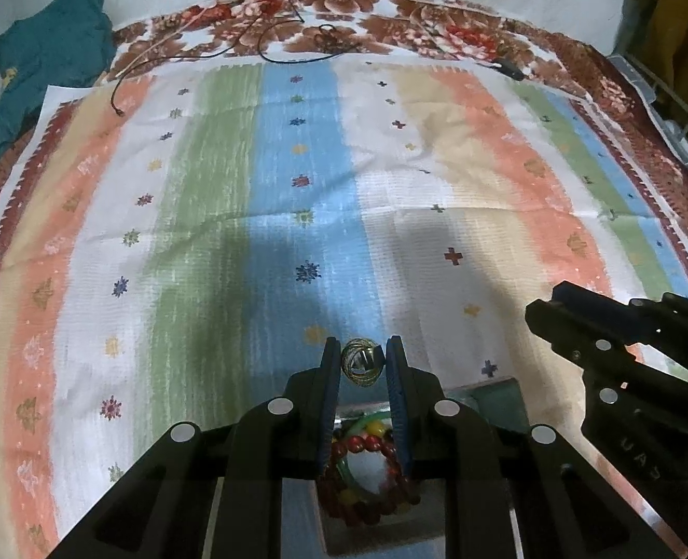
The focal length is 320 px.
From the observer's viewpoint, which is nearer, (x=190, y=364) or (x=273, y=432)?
(x=273, y=432)

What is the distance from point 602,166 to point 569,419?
0.513 meters

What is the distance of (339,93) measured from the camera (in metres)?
0.436

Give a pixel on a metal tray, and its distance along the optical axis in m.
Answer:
[491, 395], 0.181 m

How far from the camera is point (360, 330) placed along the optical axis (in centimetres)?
26.7

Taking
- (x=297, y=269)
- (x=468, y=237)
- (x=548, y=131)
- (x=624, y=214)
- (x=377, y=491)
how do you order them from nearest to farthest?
(x=377, y=491), (x=297, y=269), (x=468, y=237), (x=624, y=214), (x=548, y=131)

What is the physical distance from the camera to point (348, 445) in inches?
8.34

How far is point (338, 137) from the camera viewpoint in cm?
38.2

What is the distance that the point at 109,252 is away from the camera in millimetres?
274

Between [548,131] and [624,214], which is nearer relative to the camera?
[624,214]

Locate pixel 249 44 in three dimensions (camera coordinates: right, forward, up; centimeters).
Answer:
(-20.8, 51.8, 49.1)

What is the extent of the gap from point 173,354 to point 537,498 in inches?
10.40

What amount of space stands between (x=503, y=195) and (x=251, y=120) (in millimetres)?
349

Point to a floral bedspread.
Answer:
[409,21]

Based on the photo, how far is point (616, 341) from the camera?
3.67 inches

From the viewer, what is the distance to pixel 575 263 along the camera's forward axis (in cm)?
31.9

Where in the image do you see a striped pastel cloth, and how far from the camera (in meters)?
[304,187], 0.337 meters

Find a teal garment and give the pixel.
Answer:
(46, 57)

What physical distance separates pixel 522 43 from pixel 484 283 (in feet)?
2.698

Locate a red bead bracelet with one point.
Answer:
(372, 447)

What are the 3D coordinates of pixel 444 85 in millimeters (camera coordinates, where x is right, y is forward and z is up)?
(180, 488, 357)

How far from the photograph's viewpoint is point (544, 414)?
0.230 meters
